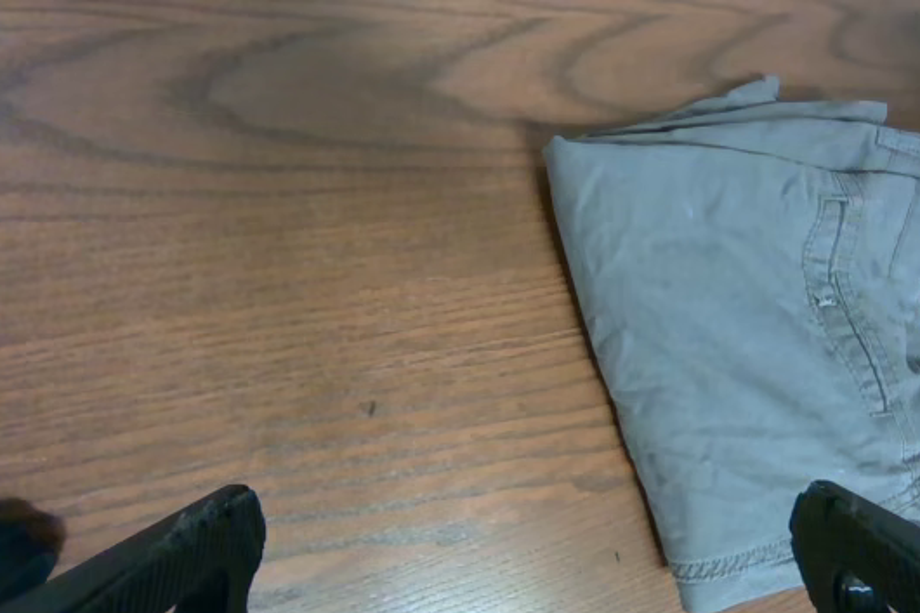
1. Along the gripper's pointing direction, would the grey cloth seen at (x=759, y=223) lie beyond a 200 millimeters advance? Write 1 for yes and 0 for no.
1
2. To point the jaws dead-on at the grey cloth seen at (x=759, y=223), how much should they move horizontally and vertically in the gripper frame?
right 146 millimeters / down 34 millimeters
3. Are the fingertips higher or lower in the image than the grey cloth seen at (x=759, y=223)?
lower
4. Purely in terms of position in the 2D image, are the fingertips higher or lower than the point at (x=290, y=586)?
higher
